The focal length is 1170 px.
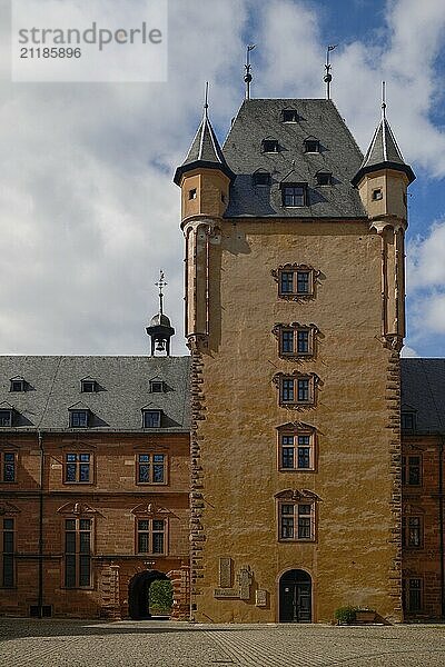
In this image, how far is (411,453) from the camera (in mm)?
56375

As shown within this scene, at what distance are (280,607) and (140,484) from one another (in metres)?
9.66

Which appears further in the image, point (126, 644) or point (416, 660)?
point (126, 644)

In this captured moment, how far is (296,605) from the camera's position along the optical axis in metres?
50.0

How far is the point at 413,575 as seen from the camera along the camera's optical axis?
5478cm

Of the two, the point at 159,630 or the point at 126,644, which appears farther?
the point at 159,630

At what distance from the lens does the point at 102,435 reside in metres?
56.4

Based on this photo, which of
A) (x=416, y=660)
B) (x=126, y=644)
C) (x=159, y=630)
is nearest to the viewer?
(x=416, y=660)

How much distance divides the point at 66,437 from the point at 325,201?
16.7 m

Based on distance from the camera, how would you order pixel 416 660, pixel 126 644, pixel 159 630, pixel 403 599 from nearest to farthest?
pixel 416 660 < pixel 126 644 < pixel 159 630 < pixel 403 599

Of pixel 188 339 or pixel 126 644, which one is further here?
pixel 188 339

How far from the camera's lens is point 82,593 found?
54.6 m

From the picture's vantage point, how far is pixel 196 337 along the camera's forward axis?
51.8m

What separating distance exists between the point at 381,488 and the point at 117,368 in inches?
646

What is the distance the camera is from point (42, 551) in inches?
2175

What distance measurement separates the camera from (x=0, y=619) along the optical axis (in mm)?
51469

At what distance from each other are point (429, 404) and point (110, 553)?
56.6 feet

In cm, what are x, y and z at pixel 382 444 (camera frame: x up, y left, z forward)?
(-480, -692, 5091)

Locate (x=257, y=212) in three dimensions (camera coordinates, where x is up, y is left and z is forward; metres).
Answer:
(5.48, -1.59, 53.31)

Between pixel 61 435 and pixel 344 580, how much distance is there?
1560 cm

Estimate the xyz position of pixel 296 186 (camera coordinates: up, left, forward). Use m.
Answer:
(6.80, -3.41, 54.12)

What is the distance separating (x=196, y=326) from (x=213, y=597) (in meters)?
11.7

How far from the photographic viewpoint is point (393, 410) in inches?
2012
